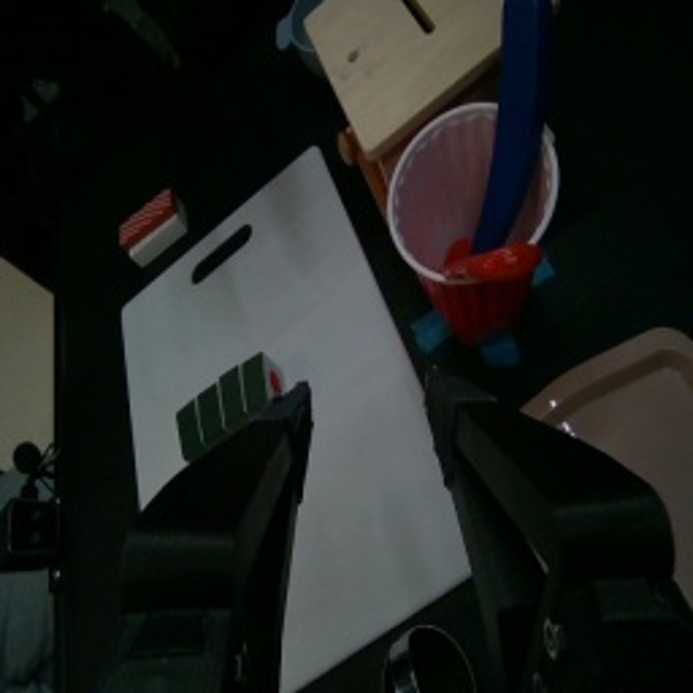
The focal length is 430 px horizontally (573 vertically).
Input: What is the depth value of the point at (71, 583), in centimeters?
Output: Its depth is about 38.6 centimeters.
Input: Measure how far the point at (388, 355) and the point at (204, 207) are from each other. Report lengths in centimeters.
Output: It comes to 28.3 centimeters.
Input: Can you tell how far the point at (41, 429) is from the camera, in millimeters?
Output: Estimated at 485 millimeters.
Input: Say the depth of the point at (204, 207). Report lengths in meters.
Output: It's about 0.498 meters away.
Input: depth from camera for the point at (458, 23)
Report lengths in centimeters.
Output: 29.2 centimeters from the camera.
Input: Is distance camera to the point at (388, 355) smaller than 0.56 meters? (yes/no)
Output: yes
